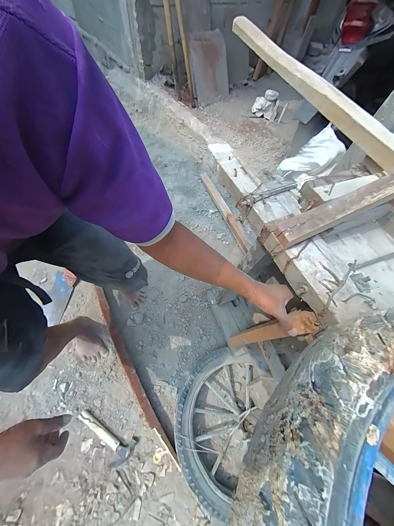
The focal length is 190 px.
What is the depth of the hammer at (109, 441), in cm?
71.7
